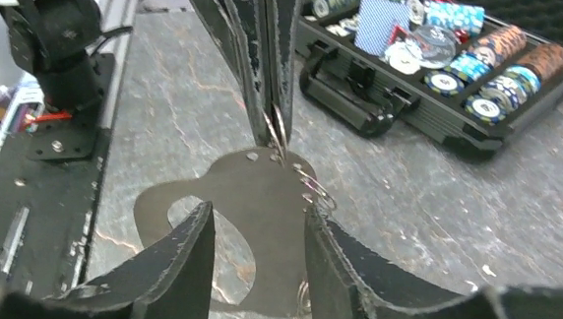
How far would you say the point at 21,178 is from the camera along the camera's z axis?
42.4 cm

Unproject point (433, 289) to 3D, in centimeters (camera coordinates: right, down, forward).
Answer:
(2.7, 2.3, 7.7)

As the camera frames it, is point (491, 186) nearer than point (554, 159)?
Yes

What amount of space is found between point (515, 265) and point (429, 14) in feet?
1.068

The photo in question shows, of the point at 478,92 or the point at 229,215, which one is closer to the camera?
the point at 229,215

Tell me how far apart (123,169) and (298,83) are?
23.4 centimetres

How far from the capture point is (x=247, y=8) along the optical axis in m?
0.135

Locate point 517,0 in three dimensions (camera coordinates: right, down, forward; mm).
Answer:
(313, -211, 576)

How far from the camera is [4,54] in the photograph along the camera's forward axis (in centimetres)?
58.1

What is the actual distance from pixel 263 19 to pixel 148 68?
0.473 meters

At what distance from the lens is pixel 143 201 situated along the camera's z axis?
416 mm

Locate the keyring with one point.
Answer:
[262,170]

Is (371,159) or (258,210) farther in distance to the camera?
(371,159)

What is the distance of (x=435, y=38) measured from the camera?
1.687 ft

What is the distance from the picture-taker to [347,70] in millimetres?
517

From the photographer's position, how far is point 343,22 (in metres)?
0.571

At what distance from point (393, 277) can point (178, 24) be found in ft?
2.090

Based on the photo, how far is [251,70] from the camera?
0.470 ft
